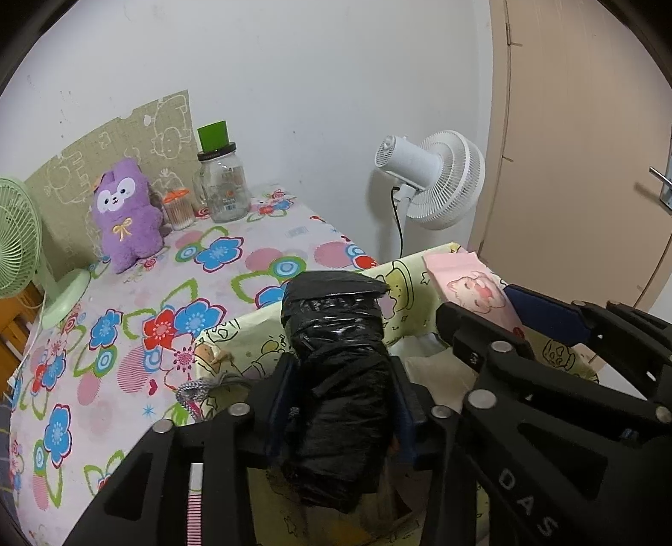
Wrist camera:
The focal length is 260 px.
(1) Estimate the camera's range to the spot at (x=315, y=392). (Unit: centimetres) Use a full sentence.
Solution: Measured from the camera, the spot at (x=315, y=392) is 8.9 cm away.
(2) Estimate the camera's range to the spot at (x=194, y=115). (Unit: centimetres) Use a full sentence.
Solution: Measured from the camera, the spot at (x=194, y=115) is 42.0 cm away.
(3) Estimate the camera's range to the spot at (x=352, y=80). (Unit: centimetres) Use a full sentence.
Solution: Measured from the camera, the spot at (x=352, y=80) is 54.3 cm away.
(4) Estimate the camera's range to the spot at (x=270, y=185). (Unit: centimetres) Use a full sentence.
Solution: Measured from the camera, the spot at (x=270, y=185) is 58.3 cm away.
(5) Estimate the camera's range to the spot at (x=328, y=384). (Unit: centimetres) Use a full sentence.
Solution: Measured from the camera, the spot at (x=328, y=384) is 9.0 cm away.
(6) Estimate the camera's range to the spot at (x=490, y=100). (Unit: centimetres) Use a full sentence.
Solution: Measured from the camera, the spot at (x=490, y=100) is 74.3 cm away.
